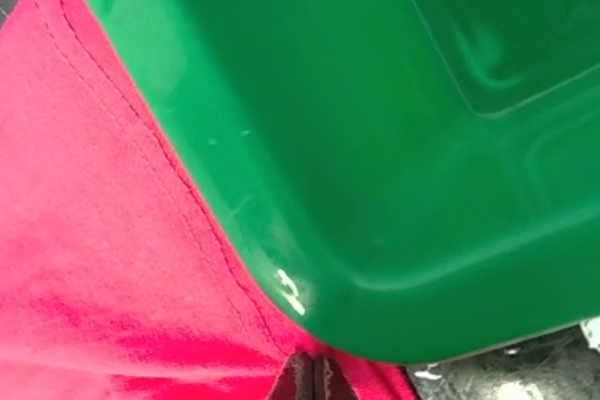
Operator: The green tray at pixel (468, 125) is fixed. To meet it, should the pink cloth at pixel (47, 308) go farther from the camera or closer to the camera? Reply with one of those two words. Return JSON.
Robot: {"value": "closer"}
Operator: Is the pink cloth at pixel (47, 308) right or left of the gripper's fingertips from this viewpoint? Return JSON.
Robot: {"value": "left"}
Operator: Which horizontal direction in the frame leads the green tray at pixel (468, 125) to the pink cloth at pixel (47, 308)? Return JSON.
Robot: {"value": "left"}
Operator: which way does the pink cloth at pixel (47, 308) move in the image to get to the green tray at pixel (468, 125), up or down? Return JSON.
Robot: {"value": "up"}
